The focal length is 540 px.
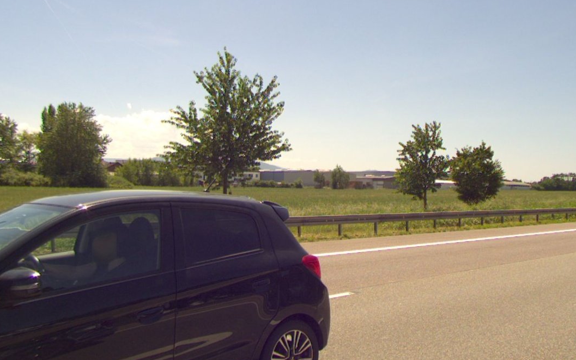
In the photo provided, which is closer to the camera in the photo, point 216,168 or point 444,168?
point 216,168

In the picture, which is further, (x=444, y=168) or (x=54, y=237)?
(x=444, y=168)

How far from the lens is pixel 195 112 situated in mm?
21533

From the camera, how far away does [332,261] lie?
1169cm

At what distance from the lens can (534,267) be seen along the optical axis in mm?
10943

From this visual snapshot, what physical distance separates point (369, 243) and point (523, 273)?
6385 mm

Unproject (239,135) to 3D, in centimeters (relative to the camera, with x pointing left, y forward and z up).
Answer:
(206, 2281, 178)

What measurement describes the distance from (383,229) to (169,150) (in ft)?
29.4

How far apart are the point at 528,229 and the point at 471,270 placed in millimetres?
13965

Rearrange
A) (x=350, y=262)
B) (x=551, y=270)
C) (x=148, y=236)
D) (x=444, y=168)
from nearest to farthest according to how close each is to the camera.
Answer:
(x=148, y=236)
(x=551, y=270)
(x=350, y=262)
(x=444, y=168)

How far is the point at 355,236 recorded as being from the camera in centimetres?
1854

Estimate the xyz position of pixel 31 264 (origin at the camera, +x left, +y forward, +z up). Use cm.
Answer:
(163, 340, -52)

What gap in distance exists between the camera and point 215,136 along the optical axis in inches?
845

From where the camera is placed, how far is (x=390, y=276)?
9586mm

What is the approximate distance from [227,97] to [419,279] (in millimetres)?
15130

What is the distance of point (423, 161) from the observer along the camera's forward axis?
32.7 metres

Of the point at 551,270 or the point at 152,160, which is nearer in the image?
the point at 551,270

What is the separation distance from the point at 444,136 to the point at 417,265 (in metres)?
22.5

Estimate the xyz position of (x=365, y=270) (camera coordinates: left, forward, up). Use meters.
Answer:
(-1.47, 10.29, -1.67)

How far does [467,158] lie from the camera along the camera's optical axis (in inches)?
1411

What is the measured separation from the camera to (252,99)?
22.9m

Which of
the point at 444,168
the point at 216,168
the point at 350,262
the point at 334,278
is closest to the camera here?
the point at 334,278

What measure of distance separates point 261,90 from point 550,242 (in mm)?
12799
